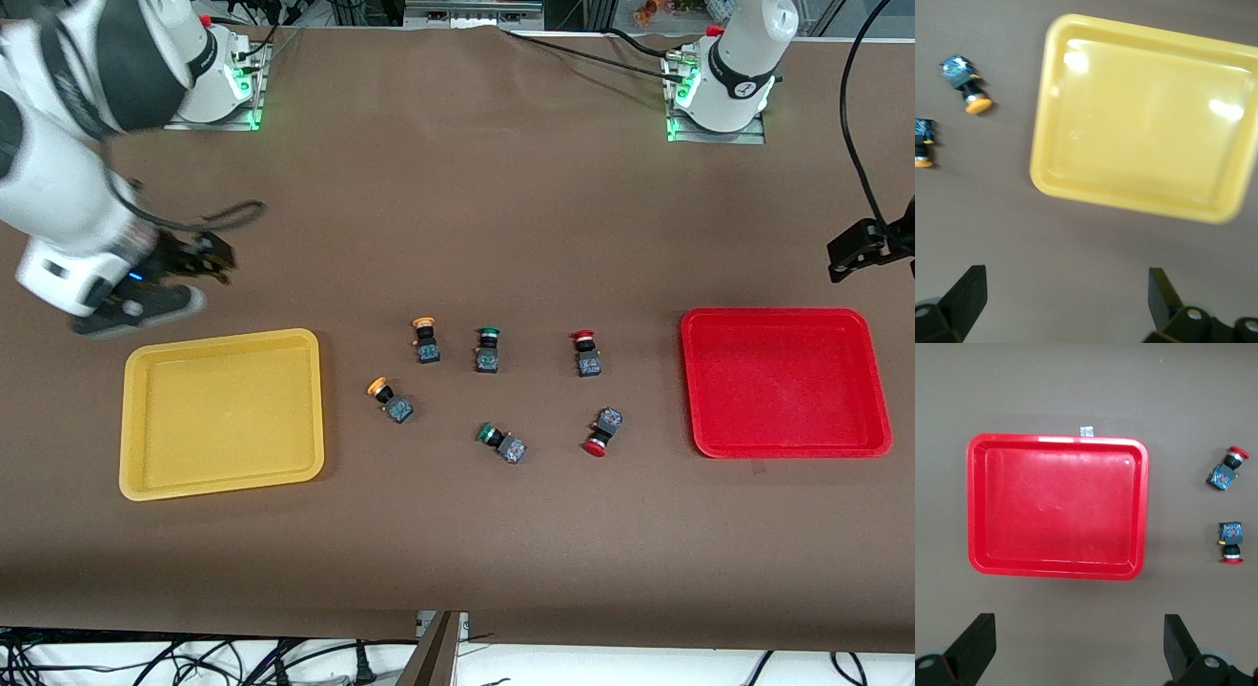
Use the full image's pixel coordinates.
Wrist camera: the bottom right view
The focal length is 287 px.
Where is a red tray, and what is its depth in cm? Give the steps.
Position in the image: (1055, 505)
Edge pixels: (967, 504), (1146, 510)
Apparent size = √((1146 - 967)² + (510 - 504)²) = 179 px
Actual size ≈ 33.6 cm
Distance = focal length × actual size / apparent size = 287 × 33.6 / 179 = 53.9 cm
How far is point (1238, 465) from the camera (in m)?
0.52
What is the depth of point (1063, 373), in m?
0.52
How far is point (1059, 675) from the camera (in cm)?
62.3
